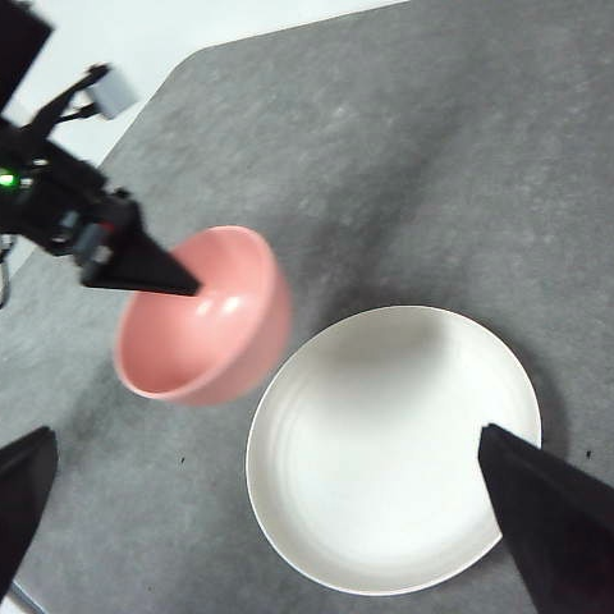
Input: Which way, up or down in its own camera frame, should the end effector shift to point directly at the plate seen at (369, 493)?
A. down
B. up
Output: A
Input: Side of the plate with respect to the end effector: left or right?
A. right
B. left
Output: A
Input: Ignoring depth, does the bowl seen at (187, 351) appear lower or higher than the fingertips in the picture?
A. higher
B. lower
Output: A
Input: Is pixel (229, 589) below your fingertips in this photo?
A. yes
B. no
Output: A
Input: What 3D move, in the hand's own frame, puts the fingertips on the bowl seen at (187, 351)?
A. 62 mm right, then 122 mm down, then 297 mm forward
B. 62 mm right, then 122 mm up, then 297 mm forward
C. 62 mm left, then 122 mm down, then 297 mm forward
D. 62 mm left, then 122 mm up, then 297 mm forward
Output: C
